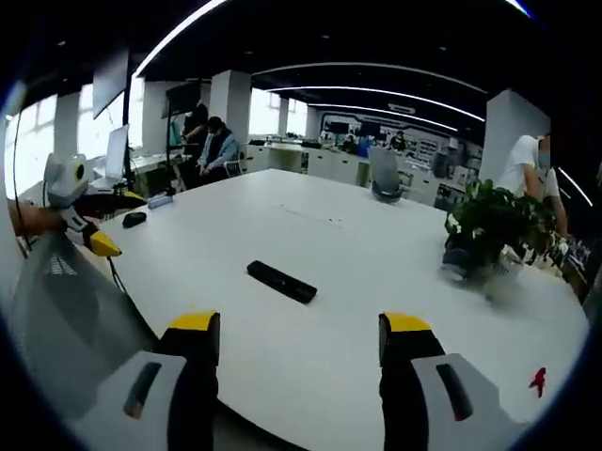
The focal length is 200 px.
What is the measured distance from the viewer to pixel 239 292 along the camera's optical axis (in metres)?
0.346

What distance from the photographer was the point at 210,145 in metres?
2.017

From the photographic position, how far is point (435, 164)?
97.28 inches

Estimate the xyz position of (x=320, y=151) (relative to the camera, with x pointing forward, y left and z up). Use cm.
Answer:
(281.3, -31.6, 110.9)

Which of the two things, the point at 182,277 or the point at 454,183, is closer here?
the point at 182,277

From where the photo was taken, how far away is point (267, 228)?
1.919 ft

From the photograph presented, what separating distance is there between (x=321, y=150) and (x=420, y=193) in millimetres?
1562

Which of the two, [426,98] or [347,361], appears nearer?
[347,361]

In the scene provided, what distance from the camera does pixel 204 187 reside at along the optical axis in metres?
0.924

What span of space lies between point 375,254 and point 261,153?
3.292 metres

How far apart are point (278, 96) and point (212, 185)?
536.3 centimetres

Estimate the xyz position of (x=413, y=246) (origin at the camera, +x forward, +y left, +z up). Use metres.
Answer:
(0.545, -0.358, -0.066)

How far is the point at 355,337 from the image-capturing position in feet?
0.898

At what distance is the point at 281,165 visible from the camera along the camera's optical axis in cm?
347.1

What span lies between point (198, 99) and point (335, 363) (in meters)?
2.151

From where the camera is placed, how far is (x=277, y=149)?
3242 millimetres

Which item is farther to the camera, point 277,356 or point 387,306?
point 387,306
